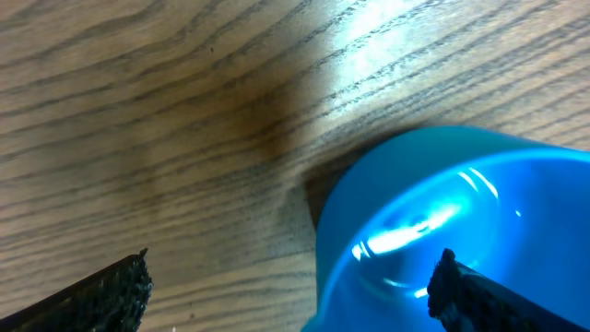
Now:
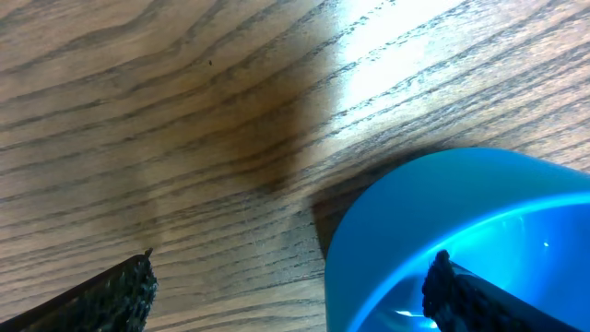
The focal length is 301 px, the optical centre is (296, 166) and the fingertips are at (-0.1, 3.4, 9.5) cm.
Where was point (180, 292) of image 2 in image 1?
[183, 265]
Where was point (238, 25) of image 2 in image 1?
[237, 15]
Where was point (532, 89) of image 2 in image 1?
[504, 74]
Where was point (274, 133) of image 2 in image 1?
[269, 114]
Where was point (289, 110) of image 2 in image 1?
[283, 93]
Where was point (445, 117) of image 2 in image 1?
[425, 100]
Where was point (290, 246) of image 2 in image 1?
[285, 220]
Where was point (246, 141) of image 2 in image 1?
[244, 122]
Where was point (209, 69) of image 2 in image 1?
[211, 55]
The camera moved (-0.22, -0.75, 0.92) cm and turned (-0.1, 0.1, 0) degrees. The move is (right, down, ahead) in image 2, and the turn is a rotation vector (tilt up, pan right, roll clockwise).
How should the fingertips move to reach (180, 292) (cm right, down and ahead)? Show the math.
Match in image 1: (183, 265)
Lens distortion: small
With the camera's turn undone = (183, 265) rotated by (0.1, -0.1, 0) degrees = (182, 264)
Disparity in y = 264 - 292 = -28 px
Pixels from centre = 264 - 166 = 98 px
Depth = (focal length * move down - pixels from centre * move ahead) / disparity = (301 * (-0.75) - 98 * 0.92) / (-28) = (-225.75 - 90.16) / (-28) = -315.91 / (-28) = 11.3 cm
Right of the camera = (x - centre x) * depth / focal length = (180 - 296) * 11.3 / 301 = -4.4 cm
Down from the camera = (y - centre y) * depth / focal length = (292 - 166) * 11.3 / 301 = 4.7 cm
Offset = (right, down, depth) - fingertips = (-4.4, 4.7, 11.3) - (-0.1, 3.4, 9.5) = (-4.3, 1.3, 1.8) cm
Between the fingers? no
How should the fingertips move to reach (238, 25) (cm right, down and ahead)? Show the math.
Match in image 1: (237, 15)
Lens distortion: small
With the camera's turn undone = (237, 15) rotated by (0.1, -0.1, 0) degrees = (236, 14)
Disparity in y = 14 - 25 = -11 px
Pixels from centre = 14 - 166 = -152 px
Depth = (focal length * move down - pixels from centre * move ahead) / disparity = (301 * (-0.75) - (-152) * 0.92) / (-11) = (-225.75 - (-139.84)) / (-11) = -85.91 / (-11) = 7.8 cm
Right of the camera = (x - centre x) * depth / focal length = (238 - 296) * 7.8 / 301 = -1.5 cm
Down from the camera = (y - centre y) * depth / focal length = (25 - 166) * 7.8 / 301 = -3.7 cm
Offset = (right, down, depth) - fingertips = (-1.5, -3.7, 7.8) - (-0.1, 3.4, 9.5) = (-1.4, -7.1, -1.7) cm
Between the fingers? no
